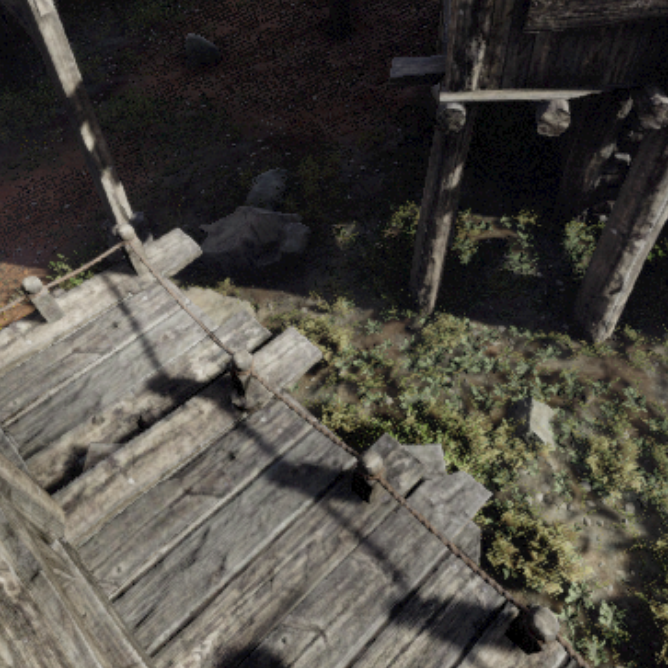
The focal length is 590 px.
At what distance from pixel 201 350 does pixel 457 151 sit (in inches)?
146

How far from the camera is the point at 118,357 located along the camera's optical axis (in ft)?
21.0

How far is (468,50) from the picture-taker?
5.83 m

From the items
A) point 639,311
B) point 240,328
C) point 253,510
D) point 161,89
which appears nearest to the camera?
point 253,510

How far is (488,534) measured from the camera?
713cm

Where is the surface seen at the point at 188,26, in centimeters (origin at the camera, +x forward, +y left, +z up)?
(1569, 420, 884)

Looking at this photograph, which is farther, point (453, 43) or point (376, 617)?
point (453, 43)

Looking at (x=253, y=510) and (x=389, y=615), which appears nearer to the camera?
(x=389, y=615)

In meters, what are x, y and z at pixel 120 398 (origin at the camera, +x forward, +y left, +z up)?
(6.12, 2.24, -0.64)

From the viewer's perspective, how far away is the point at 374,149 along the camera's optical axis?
11.4m

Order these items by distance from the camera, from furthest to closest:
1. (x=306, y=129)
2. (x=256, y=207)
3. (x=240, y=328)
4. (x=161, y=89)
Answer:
(x=161, y=89) > (x=306, y=129) > (x=256, y=207) > (x=240, y=328)

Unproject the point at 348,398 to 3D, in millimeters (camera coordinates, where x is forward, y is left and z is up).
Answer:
(8190, -164, -824)

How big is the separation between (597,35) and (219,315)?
6036 mm

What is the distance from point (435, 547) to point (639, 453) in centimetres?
368

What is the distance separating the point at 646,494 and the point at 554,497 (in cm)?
99

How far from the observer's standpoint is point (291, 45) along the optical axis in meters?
14.5

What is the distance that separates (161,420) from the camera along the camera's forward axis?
5.73m

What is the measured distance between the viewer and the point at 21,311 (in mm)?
9738

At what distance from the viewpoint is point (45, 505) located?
463 centimetres

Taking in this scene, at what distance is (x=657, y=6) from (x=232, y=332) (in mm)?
5287

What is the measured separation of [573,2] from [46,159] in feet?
36.6

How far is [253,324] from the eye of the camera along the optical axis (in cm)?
670

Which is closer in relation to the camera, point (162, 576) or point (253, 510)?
point (162, 576)
